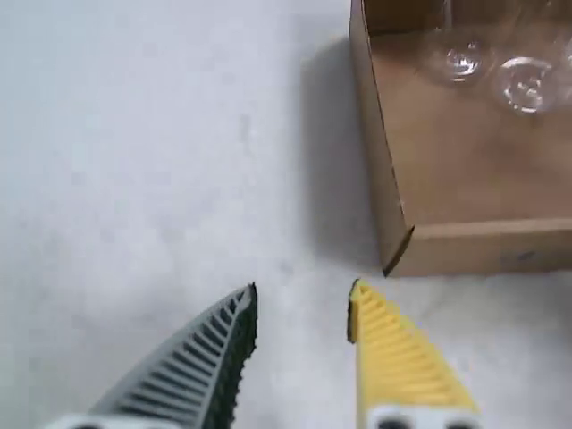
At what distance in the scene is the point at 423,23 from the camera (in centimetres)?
22.9

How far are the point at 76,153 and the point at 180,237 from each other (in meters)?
0.078

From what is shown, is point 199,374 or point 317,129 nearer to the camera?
point 199,374

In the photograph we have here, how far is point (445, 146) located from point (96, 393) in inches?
8.07

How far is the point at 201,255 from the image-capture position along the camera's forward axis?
20.1cm

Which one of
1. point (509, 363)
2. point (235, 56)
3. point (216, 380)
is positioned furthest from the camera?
point (235, 56)

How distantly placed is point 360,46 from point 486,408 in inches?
6.81

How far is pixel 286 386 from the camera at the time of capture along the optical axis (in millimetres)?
179

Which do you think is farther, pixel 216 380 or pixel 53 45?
pixel 53 45

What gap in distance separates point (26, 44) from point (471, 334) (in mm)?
297

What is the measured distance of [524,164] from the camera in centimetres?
20.4

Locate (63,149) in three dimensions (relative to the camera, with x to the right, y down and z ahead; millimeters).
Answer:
(-119, -33, 225)

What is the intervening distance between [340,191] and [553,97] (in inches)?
4.90

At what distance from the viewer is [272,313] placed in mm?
189

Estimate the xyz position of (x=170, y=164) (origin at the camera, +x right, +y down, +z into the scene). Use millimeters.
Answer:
(-59, -25, 219)

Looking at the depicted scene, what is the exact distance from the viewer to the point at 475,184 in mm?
202

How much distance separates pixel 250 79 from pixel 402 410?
19.8 centimetres

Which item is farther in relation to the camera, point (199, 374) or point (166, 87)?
point (166, 87)

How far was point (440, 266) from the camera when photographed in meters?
0.174

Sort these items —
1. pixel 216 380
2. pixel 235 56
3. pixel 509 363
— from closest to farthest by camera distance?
pixel 216 380 < pixel 509 363 < pixel 235 56

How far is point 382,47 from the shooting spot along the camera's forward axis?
233mm

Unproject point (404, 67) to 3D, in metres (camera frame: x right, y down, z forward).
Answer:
(0.070, -0.080, 0.228)

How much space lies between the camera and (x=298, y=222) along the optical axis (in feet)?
0.666
